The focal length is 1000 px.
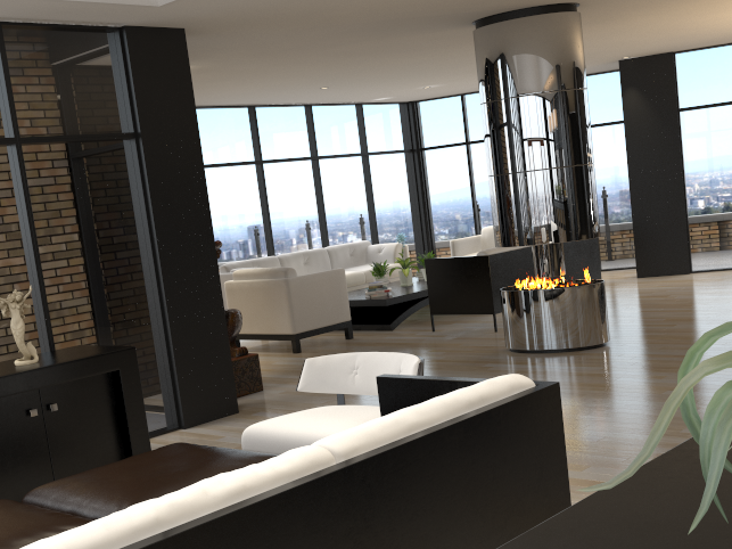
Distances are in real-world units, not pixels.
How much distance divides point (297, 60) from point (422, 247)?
6112mm

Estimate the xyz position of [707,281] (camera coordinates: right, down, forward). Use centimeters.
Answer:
(396, 9, 1159)

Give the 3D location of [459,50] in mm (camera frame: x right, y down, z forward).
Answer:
(915, -2182, 9965)

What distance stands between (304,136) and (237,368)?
613cm

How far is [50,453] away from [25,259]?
134 cm

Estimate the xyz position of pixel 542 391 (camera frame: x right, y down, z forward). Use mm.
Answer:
(584, 386, 3298)

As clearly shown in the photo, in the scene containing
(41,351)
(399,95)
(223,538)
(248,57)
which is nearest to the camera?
(223,538)

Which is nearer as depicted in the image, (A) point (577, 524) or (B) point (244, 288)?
(A) point (577, 524)

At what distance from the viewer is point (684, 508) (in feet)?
3.51

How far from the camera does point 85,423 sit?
5.73m

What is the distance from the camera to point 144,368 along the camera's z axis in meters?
6.85

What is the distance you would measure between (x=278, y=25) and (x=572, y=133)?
2430 millimetres

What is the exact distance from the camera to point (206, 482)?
2438 millimetres

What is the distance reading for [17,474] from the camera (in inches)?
213

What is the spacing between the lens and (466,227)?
49.0 ft

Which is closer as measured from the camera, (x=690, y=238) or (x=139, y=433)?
(x=139, y=433)

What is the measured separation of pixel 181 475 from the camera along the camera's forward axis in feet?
12.5

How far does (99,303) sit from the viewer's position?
6.63 m

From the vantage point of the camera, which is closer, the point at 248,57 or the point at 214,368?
the point at 214,368

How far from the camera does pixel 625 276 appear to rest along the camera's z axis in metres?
13.2

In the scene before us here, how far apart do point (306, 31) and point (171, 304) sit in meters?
2.42

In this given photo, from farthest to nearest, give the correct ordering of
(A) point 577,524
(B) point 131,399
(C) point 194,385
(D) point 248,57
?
(D) point 248,57, (C) point 194,385, (B) point 131,399, (A) point 577,524

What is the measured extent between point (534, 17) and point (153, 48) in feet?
9.73
